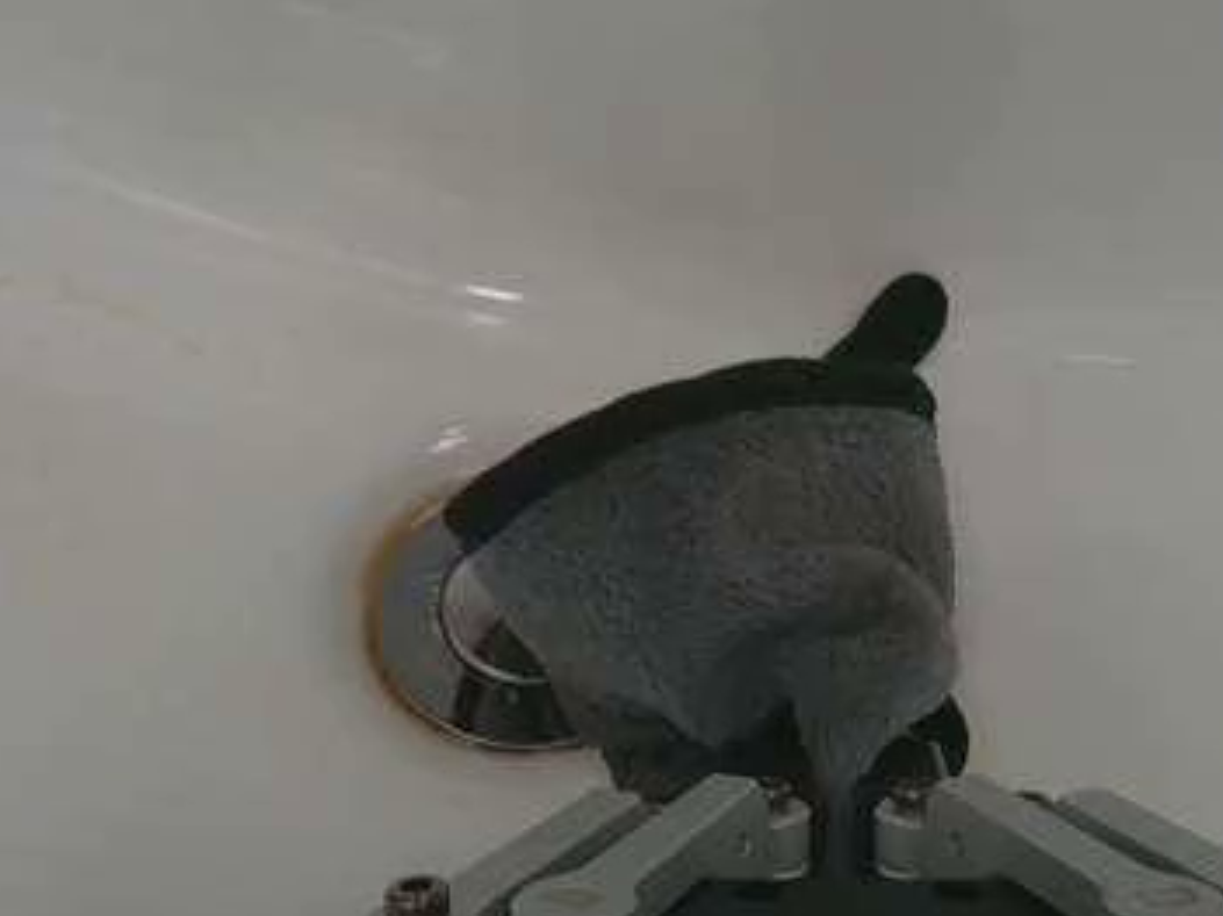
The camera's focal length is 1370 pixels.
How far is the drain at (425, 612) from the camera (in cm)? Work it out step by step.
Real size ≈ 4.6 cm
Edge pixels: (383, 536), (502, 749)
Size in the image = √((502 − 383)² + (749 − 536)²) = 244 px
Distance = focal length × real size ÷ size in the image = 1370 × 4.6 ÷ 244 = 25.8 cm
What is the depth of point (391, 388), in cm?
25.9
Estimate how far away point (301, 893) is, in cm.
22.2
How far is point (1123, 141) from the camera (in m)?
0.241
